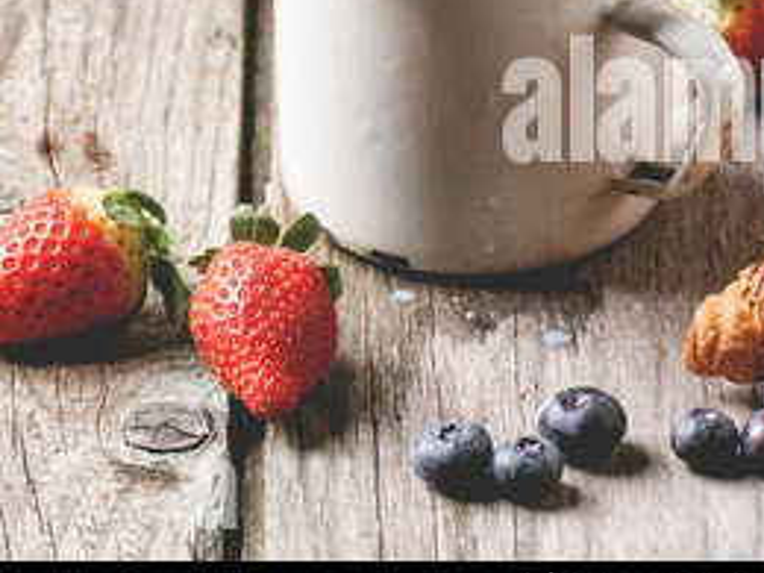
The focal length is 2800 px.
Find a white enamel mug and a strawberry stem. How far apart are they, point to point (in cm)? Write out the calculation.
White enamel mug: at (465, 4), depth ~ 49.2 cm
Strawberry stem: at (157, 242), depth ~ 51.7 cm
Offset across the image ~ 7.3 cm
Depth offset = 51.7 - 49.2 = 2.5 cm
Distance = sqrt(offset across the image**2 + depth offset**2) = sqrt(7.3**2 + 2.5**2) = 7.7 cm
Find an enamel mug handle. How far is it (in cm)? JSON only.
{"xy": [706, 95], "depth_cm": 50.0}
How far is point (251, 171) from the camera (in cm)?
56.2
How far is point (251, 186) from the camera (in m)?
0.558
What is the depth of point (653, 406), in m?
0.505
